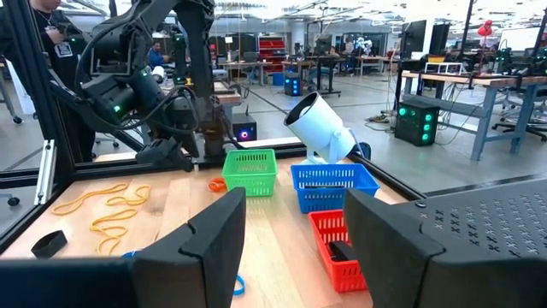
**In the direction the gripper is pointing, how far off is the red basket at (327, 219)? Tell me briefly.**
Roughly 26.3cm ahead of the tips.

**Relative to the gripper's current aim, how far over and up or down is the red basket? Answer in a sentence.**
The offset is 7.3cm to the right and 18.8cm down.

